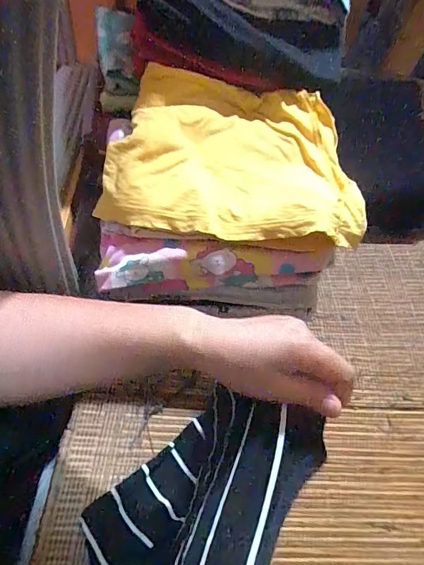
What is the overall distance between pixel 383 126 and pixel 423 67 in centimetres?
12.5

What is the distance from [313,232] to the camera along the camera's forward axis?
37.6 centimetres

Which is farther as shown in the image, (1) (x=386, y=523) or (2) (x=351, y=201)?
(1) (x=386, y=523)

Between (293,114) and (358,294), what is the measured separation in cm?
26.8

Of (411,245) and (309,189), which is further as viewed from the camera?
(411,245)

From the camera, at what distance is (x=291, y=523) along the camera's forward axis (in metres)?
0.432

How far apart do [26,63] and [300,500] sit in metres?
0.466

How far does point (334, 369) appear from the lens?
0.281 metres

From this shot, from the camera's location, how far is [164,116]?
42.4 cm

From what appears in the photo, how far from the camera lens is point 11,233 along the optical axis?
1.052ft

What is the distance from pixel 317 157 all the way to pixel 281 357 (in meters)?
0.240

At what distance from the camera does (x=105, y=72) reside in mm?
464

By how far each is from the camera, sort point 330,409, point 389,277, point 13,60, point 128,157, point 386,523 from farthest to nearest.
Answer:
point 389,277, point 386,523, point 128,157, point 330,409, point 13,60

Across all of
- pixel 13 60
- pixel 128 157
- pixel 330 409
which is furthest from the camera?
pixel 128 157

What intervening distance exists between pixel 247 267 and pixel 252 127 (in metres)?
0.165

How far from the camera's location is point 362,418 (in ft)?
1.629

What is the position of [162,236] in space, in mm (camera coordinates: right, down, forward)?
(-47, -44, 388)

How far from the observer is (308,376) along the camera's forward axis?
286mm

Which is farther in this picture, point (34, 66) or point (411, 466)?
point (411, 466)

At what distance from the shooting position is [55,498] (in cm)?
39.2

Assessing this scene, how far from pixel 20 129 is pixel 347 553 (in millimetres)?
490

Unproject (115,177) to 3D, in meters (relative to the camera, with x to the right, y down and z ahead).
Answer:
(-0.092, -0.100, 0.387)

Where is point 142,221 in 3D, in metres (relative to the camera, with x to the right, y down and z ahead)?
(-0.065, -0.057, 0.380)
